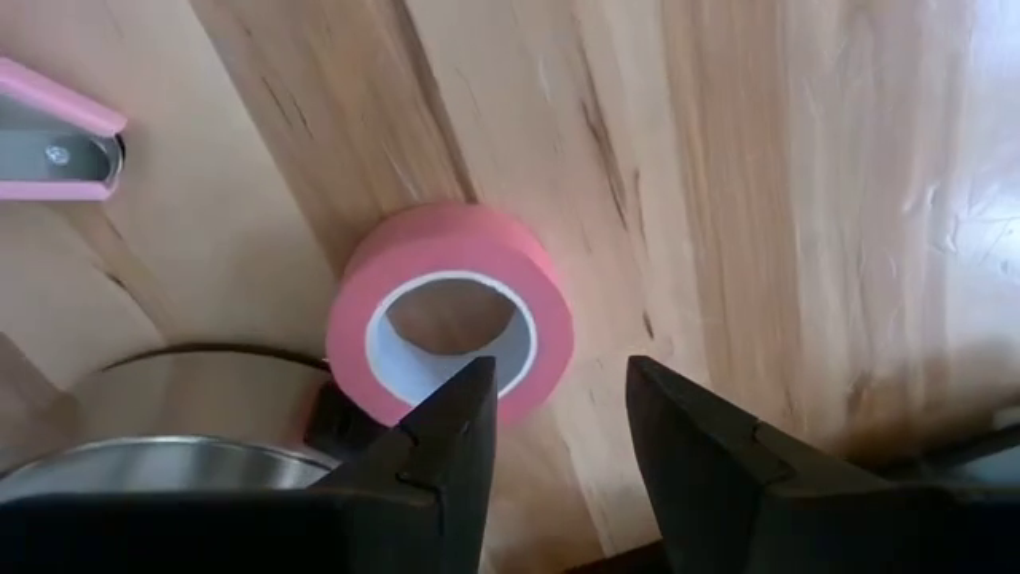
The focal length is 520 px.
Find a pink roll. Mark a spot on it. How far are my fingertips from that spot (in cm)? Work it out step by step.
Where the fingertips would meet: at (571, 374), depth ≈ 10.9 cm
Pink roll: at (440, 241), depth ≈ 12.1 cm
Ahead = object depth - fingertip depth = 12.1 - 10.9 = 1.2 cm
Right of the fingertips ≈ -2.9 cm
Down from the fingertips ≈ -2.9 cm
Distance = sqrt(ahead^2 + right^2 + down^2) = sqrt(1.2^2 + (-2.9)^2 + (-2.9)^2) = 4.3 cm
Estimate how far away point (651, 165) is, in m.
0.147
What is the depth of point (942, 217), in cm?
17.0
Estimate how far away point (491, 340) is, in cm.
16.4
